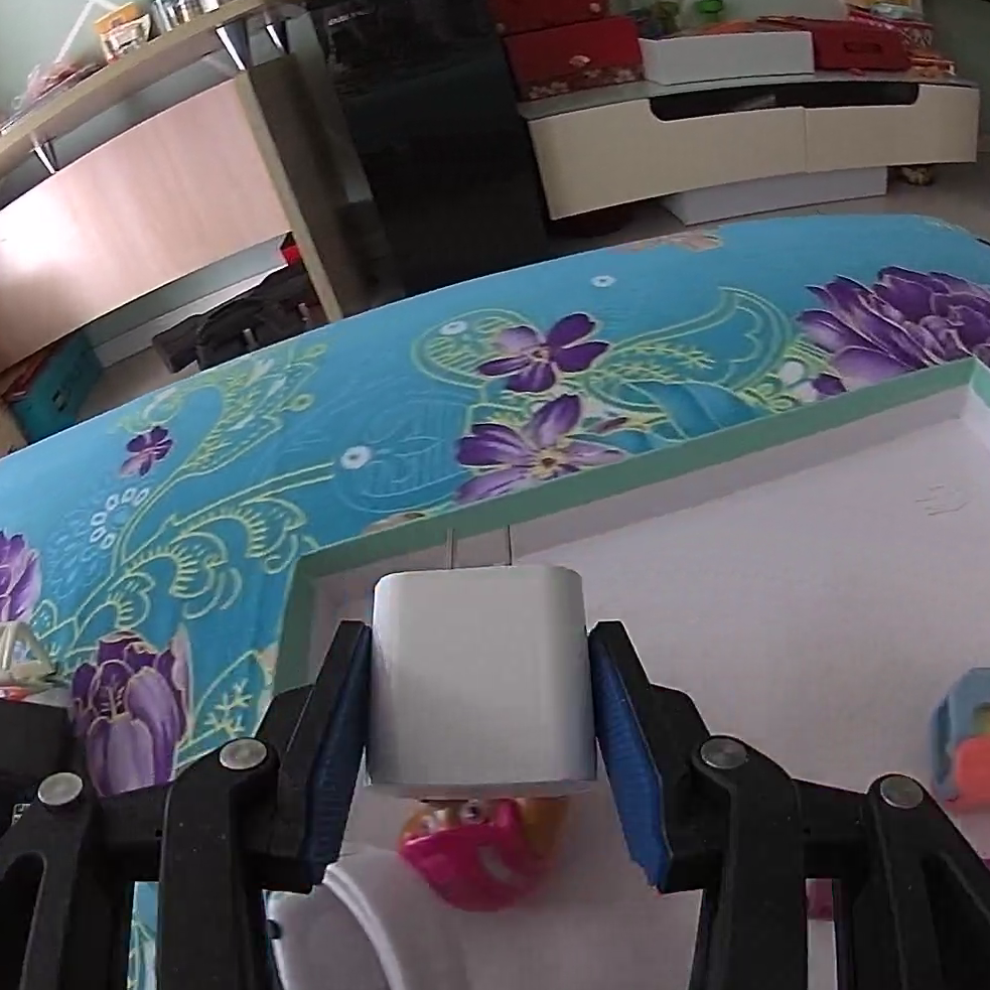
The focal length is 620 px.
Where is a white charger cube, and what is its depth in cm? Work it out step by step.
Position in the image: (479, 658)
Edge pixels: (372, 687), (588, 678)
Size in the image = √((588 − 372)² + (687 − 678)²) = 216 px
Actual size ≈ 3.8 cm
Distance = focal length × actual size ÷ size in the image = 620 × 3.8 ÷ 216 = 10.9 cm
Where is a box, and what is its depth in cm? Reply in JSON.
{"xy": [49, 385], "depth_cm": 136.1}
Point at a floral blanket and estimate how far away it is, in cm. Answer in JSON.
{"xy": [150, 535], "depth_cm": 29.6}
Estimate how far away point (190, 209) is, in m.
1.215
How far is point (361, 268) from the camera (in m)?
1.289
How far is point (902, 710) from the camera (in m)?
0.143
